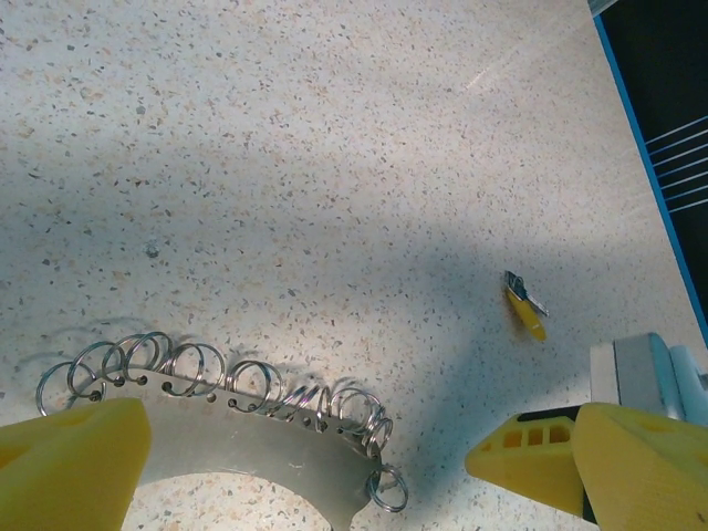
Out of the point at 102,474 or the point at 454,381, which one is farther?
the point at 454,381

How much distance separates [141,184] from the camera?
0.202 meters

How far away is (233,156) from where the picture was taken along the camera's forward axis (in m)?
0.234

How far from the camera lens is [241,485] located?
0.192 metres

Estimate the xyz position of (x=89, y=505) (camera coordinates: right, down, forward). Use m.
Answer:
(-0.047, 0.043, 0.075)

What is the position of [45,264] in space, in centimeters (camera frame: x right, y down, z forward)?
(-12.4, 0.0, 17.2)

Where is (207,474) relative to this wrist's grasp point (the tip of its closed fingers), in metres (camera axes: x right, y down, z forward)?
(-0.065, 0.056, 0.092)

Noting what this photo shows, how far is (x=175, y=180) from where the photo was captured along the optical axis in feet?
0.695

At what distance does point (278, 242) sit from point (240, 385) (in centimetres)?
7.7

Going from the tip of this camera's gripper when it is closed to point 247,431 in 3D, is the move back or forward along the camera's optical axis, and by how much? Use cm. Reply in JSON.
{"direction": "forward", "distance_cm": 10.6}

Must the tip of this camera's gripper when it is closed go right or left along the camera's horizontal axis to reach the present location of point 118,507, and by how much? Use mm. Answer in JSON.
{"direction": "left", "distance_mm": 48}

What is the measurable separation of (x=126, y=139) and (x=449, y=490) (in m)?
0.261

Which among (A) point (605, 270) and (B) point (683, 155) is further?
(B) point (683, 155)

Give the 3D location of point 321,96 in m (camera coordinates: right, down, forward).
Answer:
(-0.021, -0.110, 0.282)

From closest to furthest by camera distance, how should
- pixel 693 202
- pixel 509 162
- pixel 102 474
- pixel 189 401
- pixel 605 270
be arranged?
pixel 102 474, pixel 189 401, pixel 509 162, pixel 605 270, pixel 693 202

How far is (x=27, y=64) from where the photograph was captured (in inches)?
7.39

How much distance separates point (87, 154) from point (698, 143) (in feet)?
2.421

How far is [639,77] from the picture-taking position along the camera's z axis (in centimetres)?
65.3

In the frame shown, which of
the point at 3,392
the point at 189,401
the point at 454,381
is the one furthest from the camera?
the point at 454,381

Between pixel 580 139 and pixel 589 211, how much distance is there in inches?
3.78

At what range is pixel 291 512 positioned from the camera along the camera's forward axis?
201mm

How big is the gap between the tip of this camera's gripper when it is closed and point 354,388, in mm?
149

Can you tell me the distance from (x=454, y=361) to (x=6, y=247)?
0.246 metres

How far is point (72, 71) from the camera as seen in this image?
0.198 meters

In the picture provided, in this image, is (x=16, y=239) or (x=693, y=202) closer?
(x=16, y=239)

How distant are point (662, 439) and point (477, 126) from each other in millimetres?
347

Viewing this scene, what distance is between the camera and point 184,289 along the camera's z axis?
200mm
